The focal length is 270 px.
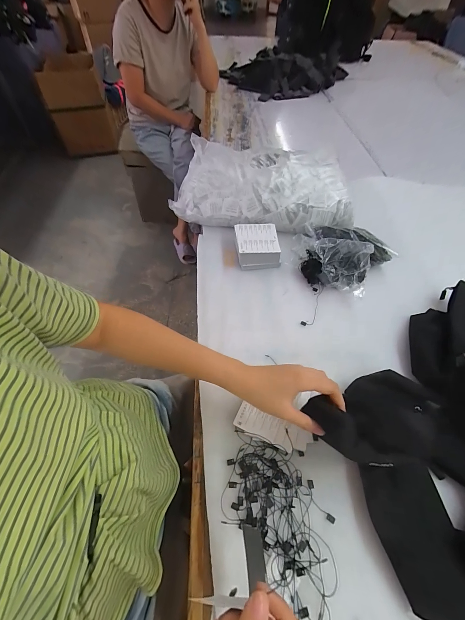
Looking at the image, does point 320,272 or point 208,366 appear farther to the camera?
point 320,272

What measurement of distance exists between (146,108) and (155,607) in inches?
66.28

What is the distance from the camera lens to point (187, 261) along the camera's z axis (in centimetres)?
155.1

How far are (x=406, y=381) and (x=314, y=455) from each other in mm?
177

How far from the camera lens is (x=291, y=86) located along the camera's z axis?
54.89 inches

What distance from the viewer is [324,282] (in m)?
0.556

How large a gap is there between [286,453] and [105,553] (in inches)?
9.24

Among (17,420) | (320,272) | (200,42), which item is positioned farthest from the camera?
(200,42)

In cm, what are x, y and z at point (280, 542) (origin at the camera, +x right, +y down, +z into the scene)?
(5.8, 28.1, 32.3)

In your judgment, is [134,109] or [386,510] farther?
[134,109]

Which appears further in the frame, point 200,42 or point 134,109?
point 134,109

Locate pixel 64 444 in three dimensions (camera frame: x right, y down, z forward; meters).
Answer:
(-0.155, 0.124, 0.247)

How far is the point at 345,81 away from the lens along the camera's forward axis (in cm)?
156.5

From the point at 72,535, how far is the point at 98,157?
281.6 centimetres

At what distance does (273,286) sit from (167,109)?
1273mm

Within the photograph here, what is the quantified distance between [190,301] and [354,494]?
137.1cm

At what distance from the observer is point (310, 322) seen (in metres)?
0.521

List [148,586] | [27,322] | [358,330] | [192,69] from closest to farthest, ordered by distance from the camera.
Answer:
1. [27,322]
2. [148,586]
3. [358,330]
4. [192,69]

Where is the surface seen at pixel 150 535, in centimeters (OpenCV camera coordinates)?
(-10.2, 28.0, 33.2)

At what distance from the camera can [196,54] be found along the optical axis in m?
1.183

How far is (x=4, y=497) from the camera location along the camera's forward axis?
19.0cm

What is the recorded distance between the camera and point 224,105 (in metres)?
1.276

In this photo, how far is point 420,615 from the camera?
0.947 ft
